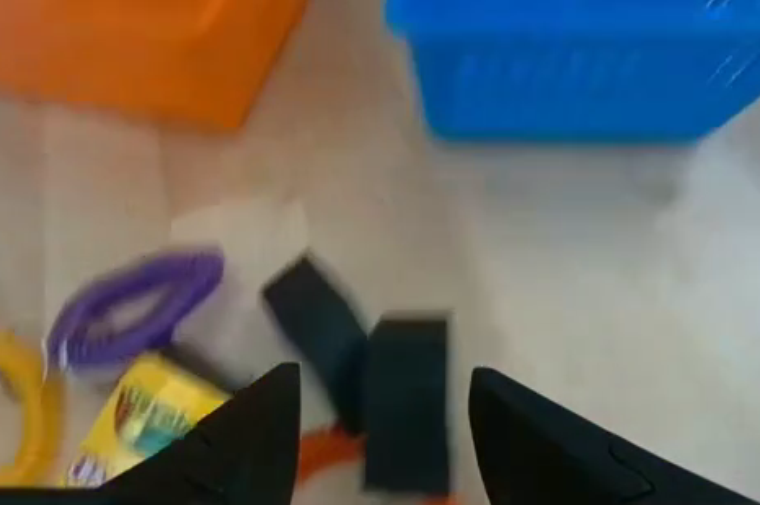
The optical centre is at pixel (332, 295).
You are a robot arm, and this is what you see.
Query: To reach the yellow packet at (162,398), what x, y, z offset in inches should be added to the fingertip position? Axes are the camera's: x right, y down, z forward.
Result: [-2.2, 0.3, 1.2]
